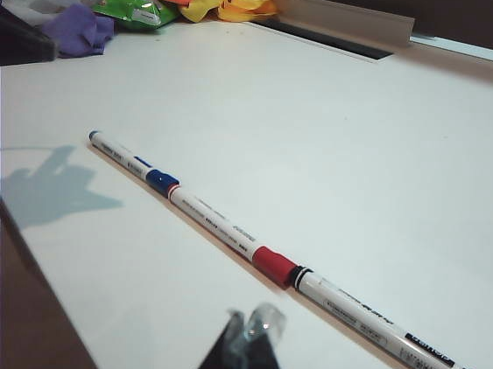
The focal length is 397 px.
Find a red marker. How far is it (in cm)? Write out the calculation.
Location: (232, 232)
Edge pixels: (265, 276), (279, 253)
Apparent span = √((279 - 265)² + (276 - 253)²) = 27 px
Physical span ≈ 1.9 cm
Depth = focal length × physical span / apparent span = 397 × 1.9 / 27 = 27.9 cm
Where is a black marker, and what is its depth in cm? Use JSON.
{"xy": [368, 314], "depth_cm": 24.4}
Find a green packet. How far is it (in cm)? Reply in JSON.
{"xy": [141, 9], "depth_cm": 78.7}
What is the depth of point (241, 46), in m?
0.747
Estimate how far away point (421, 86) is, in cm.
58.4
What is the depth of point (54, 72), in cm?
61.9
